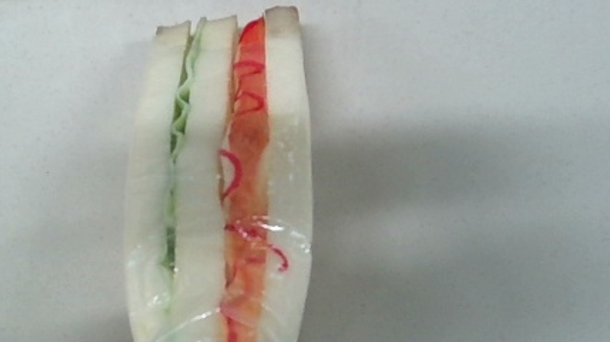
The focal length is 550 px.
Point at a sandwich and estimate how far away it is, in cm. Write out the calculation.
Pixel: (222, 247)
Edges: (125, 261), (311, 261)
Size in pixels = 311 − 125 = 186 px
Real size ≈ 4.4 cm
Depth = focal length × real size / size in pixels = 550 × 4.4 / 186 = 13.0 cm
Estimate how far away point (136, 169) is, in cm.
13.6
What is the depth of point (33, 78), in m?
0.201
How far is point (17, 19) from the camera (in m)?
0.197
